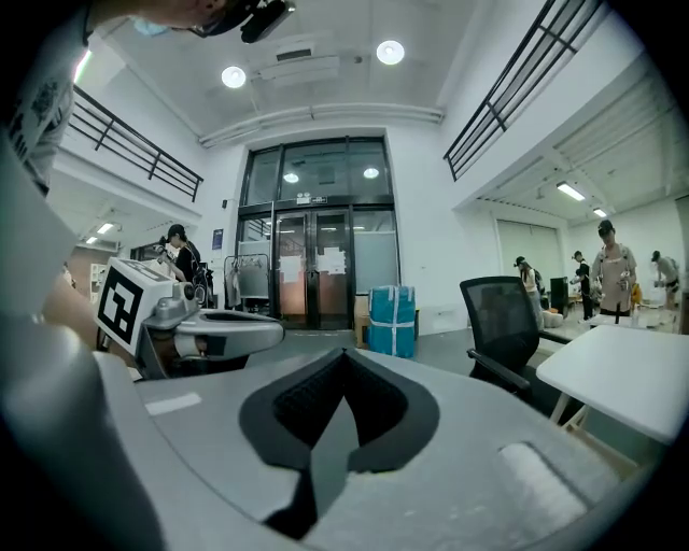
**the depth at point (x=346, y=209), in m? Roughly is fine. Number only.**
3.1

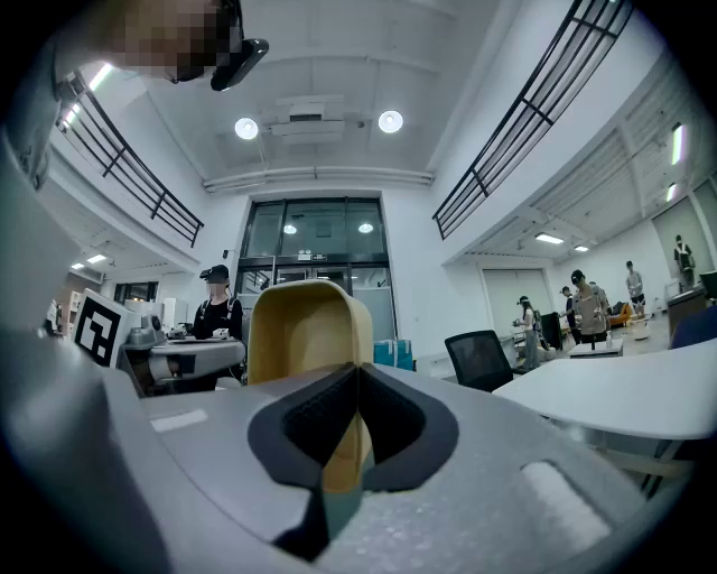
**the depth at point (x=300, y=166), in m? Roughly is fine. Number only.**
3.6

